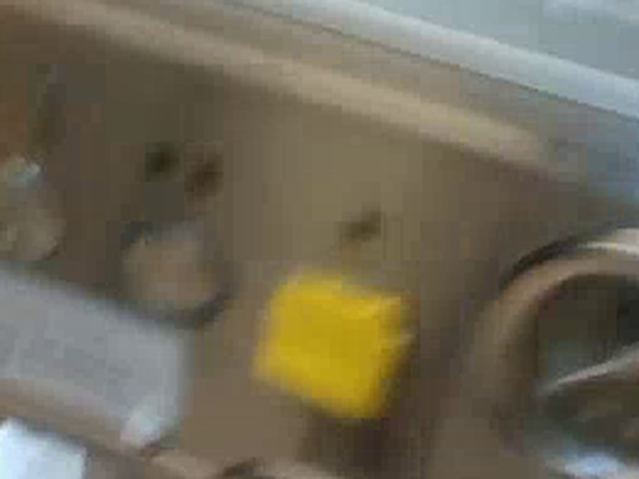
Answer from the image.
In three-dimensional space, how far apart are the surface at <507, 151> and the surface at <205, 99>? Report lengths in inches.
2 inches
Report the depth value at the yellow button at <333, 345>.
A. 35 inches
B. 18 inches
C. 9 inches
C. 9 inches
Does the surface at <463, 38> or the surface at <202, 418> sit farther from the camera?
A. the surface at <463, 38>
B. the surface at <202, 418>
B. the surface at <202, 418>
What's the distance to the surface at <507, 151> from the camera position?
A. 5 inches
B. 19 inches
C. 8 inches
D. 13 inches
C. 8 inches
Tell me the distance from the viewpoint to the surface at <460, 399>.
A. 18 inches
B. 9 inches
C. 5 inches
B. 9 inches
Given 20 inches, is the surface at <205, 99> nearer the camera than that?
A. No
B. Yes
B. Yes
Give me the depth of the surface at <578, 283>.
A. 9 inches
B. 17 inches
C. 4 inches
A. 9 inches
